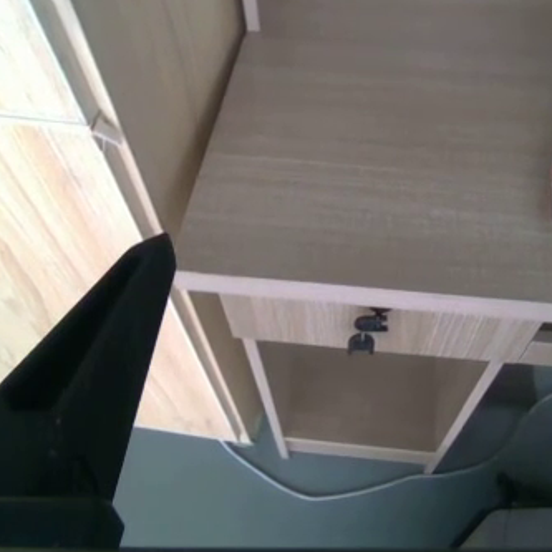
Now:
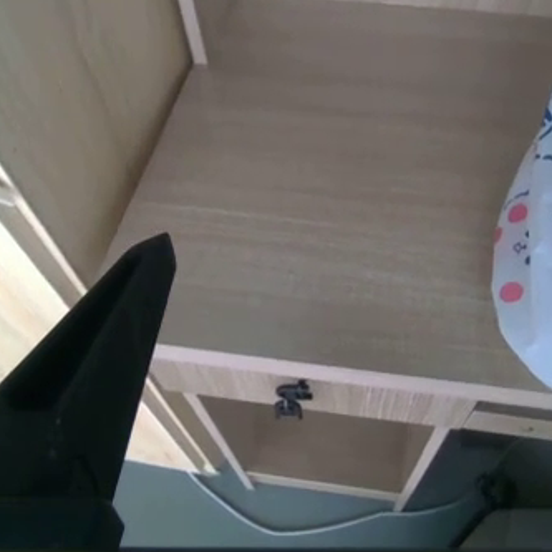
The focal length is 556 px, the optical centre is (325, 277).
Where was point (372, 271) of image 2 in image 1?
[439, 210]
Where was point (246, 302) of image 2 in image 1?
[326, 239]
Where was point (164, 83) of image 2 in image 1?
[225, 47]
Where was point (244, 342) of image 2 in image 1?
[329, 274]
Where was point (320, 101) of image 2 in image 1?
[371, 62]
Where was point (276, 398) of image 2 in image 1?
[350, 333]
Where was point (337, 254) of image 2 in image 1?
[405, 196]
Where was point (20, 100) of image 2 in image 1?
[126, 47]
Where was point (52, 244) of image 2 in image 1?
[143, 189]
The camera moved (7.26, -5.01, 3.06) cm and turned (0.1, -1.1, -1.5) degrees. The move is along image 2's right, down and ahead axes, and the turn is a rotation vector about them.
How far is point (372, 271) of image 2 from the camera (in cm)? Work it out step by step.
Same point in image 1: (439, 210)
Lens distortion: small
Corrected for the turn = (439, 210) rotated by (-0.1, 1.1, 1.5) degrees = (452, 214)
Shift in x = 452 - 372 = 80 px
Pixels from centre = 452 - 325 = 127 px
Depth = (focal length · move right - pixels from centre · move ahead) / shift = (556 · 7.26 - 127 · 3.06) / 80 = (4036.56 - 388.62) / 80 = 3647.94 / 80 = 45.6 cm
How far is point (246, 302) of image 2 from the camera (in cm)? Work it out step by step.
Same point in image 1: (326, 239)
Lens distortion: small
Corrected for the turn = (326, 239) rotated by (-0.1, 1.1, 1.5) degrees = (338, 240)
Shift in x = 338 - 246 = 92 px
Pixels from centre = 338 - 325 = 13 px
Depth = (focal length · move right - pixels from centre · move ahead) / shift = (556 · 7.26 - 13 · 3.06) / 92 = (4036.56 - 39.78) / 92 = 3996.78 / 92 = 43.4 cm
